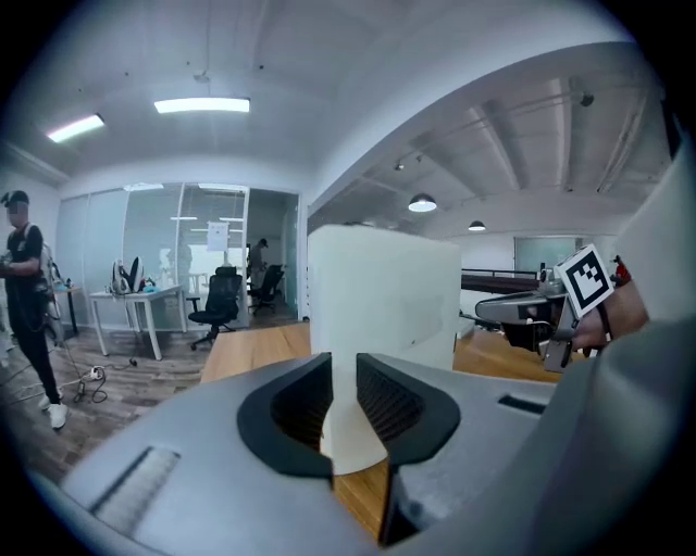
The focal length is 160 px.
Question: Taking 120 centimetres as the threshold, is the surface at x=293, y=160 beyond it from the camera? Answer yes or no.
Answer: yes

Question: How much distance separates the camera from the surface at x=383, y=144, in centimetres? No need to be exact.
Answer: 124 centimetres

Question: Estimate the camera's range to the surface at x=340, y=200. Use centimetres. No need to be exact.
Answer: 530 centimetres

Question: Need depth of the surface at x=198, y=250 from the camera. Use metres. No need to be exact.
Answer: 2.01 metres

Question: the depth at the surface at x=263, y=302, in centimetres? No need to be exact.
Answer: 352 centimetres

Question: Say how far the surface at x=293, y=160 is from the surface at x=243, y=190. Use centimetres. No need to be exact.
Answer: 107 centimetres

